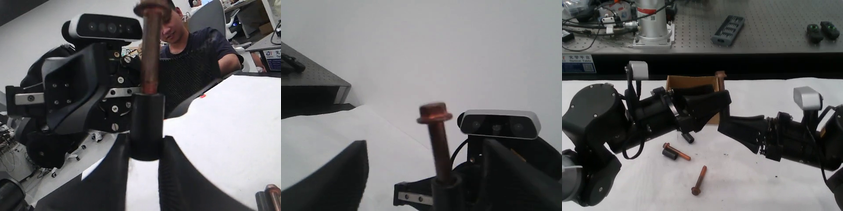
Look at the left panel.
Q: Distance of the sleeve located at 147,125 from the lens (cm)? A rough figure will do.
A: Approximately 11 centimeters.
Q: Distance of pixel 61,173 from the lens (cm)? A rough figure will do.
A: Approximately 336 centimeters.
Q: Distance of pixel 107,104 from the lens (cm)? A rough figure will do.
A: Approximately 18 centimeters.
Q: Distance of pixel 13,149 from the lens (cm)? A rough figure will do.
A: Approximately 385 centimeters.
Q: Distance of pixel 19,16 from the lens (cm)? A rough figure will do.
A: Approximately 348 centimeters.
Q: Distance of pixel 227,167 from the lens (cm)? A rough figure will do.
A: Approximately 38 centimeters.
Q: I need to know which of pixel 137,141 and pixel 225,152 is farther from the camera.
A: Pixel 225,152.
